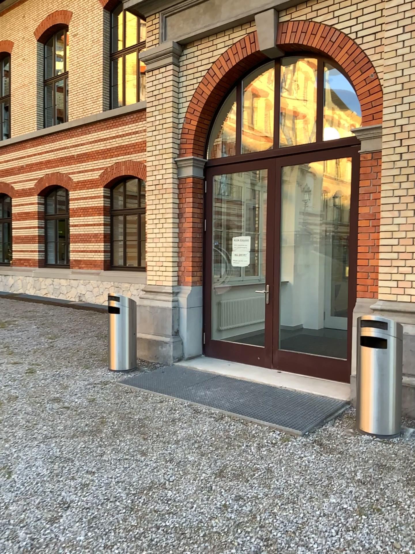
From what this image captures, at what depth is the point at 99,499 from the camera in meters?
2.95

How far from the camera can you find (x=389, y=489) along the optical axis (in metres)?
3.08

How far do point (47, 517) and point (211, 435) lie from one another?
5.05ft

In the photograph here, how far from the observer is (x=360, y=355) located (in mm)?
3996

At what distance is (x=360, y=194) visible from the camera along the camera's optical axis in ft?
16.1

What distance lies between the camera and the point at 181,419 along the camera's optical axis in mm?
4246

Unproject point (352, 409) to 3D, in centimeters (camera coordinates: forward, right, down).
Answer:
(442, 141, 133)

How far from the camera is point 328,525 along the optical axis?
8.83ft

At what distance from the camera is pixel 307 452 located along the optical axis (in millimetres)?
3607

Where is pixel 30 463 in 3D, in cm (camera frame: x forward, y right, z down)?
(341, -131, 143)

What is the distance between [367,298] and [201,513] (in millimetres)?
2903

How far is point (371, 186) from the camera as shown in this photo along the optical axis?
481 cm

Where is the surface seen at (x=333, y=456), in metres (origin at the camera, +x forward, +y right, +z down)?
(3.54, 0.97, 1.43)

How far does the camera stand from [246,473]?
3289 mm
